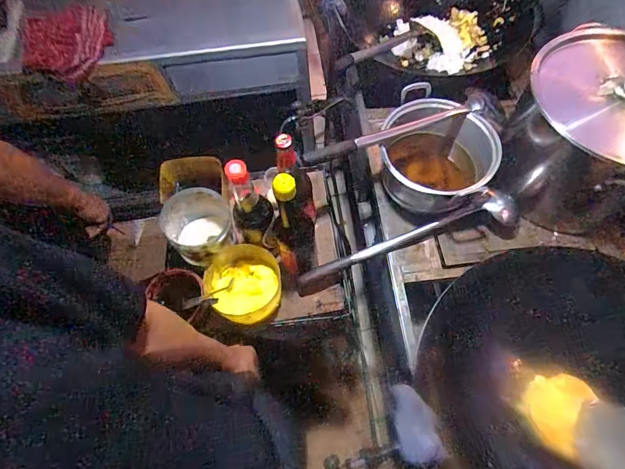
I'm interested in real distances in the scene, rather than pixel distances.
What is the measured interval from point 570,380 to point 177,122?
3.835ft

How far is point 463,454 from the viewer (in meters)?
0.651

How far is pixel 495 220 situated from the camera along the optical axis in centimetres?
72.5

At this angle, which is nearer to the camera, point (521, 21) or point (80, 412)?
point (80, 412)

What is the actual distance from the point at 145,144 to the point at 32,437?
3.112 ft

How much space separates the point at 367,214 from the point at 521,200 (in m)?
0.359

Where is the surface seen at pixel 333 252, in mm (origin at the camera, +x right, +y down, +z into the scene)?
(45, 38, 819)

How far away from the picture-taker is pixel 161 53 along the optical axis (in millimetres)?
1035

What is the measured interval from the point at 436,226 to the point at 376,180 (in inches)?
6.38

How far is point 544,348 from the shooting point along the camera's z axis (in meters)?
0.664

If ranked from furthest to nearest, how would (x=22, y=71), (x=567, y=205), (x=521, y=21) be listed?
1. (x=22, y=71)
2. (x=521, y=21)
3. (x=567, y=205)

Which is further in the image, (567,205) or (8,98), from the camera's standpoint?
(8,98)

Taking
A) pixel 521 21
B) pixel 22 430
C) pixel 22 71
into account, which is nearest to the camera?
pixel 22 430

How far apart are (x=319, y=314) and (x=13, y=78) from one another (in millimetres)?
1011

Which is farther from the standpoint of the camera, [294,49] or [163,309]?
[294,49]

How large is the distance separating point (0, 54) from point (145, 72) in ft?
1.113

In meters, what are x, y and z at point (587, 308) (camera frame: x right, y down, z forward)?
(0.467, 0.125, 0.639)

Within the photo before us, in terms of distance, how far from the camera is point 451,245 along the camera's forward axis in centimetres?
75.2

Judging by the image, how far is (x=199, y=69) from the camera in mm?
1077

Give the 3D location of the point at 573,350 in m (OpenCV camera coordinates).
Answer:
(0.445, 0.196, 0.642)

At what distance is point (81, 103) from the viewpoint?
3.640 ft

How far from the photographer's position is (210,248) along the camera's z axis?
697 mm

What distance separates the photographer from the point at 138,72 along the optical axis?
1.076 meters
